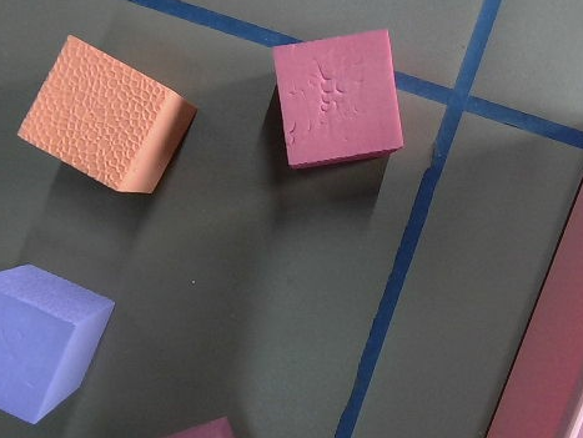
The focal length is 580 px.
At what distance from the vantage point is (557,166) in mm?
339

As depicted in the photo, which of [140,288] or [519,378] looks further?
[140,288]

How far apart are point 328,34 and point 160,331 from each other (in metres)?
0.207

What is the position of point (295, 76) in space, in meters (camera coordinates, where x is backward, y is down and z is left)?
(-0.284, -0.070, -0.002)

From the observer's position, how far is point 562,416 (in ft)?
0.861

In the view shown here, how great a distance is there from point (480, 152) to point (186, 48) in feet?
0.613

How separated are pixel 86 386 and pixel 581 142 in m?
0.335

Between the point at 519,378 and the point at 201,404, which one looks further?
the point at 201,404

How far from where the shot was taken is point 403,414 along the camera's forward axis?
0.351 meters

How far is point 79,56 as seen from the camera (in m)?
0.287

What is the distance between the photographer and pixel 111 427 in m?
0.360

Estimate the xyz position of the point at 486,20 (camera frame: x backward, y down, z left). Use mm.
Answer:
(-338, -118, -116)

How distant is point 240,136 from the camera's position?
34.8 centimetres

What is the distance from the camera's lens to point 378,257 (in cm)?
34.7

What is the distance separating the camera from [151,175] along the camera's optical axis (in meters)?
0.330

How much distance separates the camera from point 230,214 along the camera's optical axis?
0.350 metres

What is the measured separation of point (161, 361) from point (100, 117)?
15.4 centimetres

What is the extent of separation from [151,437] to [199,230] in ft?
0.434

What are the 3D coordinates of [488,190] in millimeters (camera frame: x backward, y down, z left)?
(-342, -17, -118)

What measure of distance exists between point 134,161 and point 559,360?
23.7 centimetres
